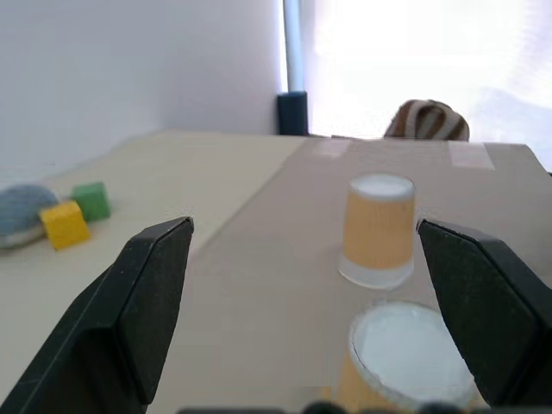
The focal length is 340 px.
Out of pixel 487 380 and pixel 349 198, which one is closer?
pixel 487 380

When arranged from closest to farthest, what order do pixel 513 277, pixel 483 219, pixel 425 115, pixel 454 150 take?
pixel 513 277, pixel 483 219, pixel 454 150, pixel 425 115

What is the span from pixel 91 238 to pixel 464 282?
1.367ft

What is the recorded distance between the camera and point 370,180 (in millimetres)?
293

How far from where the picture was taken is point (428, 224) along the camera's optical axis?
0.094 metres

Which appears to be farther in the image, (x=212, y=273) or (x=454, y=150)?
(x=454, y=150)

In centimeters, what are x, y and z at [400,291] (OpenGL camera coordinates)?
(10.5, -7.0, -28.5)

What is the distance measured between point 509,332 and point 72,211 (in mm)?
425

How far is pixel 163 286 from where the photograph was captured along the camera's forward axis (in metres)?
0.077

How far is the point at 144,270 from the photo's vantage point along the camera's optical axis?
69 mm

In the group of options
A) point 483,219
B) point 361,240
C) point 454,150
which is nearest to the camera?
point 361,240

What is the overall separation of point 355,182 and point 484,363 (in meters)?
0.230

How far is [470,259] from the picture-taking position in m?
0.076

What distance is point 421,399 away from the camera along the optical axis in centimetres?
11.9

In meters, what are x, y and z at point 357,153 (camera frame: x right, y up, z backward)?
(0.149, 0.102, -0.622)

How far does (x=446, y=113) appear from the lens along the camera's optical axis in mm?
1115

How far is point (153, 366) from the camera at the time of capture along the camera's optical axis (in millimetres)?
70

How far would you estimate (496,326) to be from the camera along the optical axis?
6.7 centimetres

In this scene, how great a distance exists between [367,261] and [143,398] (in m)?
0.245

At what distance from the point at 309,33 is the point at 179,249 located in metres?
1.484

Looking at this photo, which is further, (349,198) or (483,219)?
(483,219)

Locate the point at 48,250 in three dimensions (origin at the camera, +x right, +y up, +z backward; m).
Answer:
(-0.257, -0.047, -0.381)
